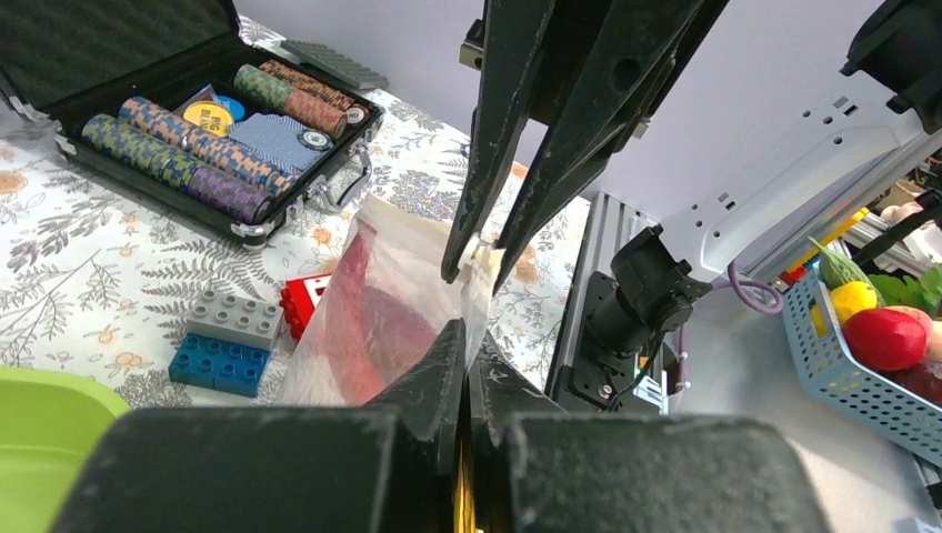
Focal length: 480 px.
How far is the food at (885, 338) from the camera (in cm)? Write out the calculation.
Real size ≈ 7.5 cm
Opposite edges: (885, 309), (885, 370)
Apparent size = 370 - 309 = 61 px
Depth = focal length * real size / apparent size = 480 * 7.5 / 61 = 59.0 cm
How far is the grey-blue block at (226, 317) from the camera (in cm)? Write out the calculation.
Real size ≈ 6.6 cm
Opposite edges: (190, 309), (279, 329)
Apparent size = sqrt((279 - 190)^2 + (329 - 309)^2) = 91 px
Depth = focal length * real size / apparent size = 480 * 6.6 / 91 = 34.8 cm
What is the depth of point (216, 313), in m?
0.363
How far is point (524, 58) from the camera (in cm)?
13.4
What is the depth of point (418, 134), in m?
0.709
